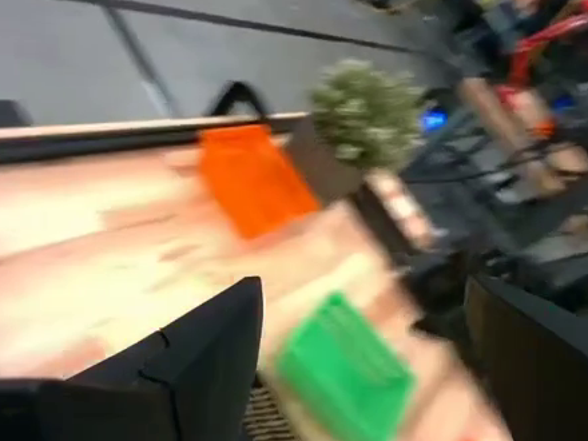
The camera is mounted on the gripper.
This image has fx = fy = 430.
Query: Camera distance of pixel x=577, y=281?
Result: 39.2 cm.
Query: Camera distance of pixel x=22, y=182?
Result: 44.7 cm.
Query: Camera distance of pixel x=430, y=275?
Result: 73.7 cm.
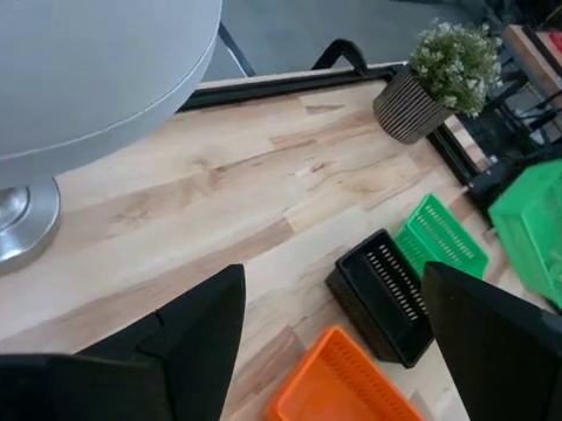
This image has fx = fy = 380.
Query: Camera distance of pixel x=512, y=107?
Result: 287.0 cm.
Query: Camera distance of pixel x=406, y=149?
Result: 78.0 cm.
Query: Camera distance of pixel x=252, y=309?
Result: 44.5 cm.
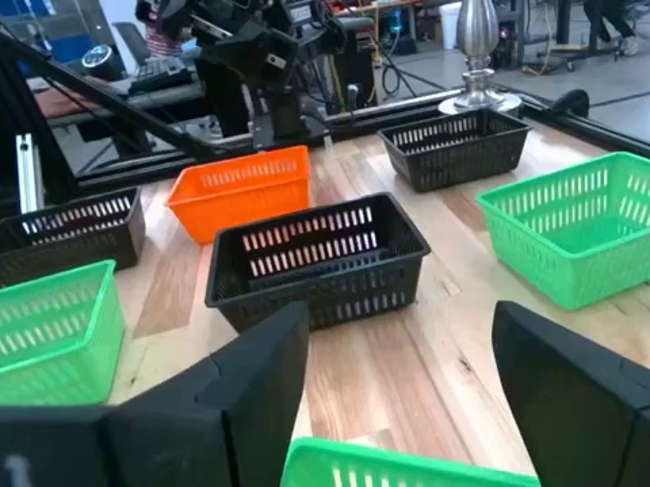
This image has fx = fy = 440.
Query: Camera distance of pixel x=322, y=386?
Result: 29.7 cm.
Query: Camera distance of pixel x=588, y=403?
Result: 6.5 cm.
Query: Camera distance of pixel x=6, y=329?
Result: 37.4 cm.
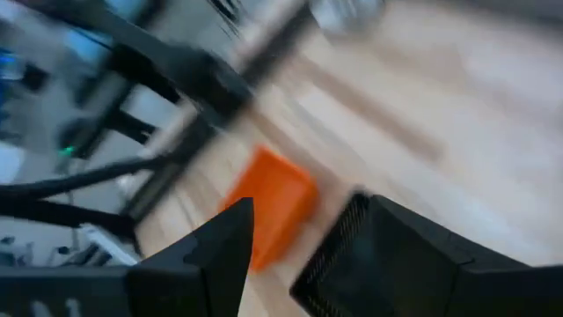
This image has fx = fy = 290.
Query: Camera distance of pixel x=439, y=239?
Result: 7.0 cm.
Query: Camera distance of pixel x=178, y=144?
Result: 60.0 cm.
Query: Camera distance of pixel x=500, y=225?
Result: 31.4 cm.
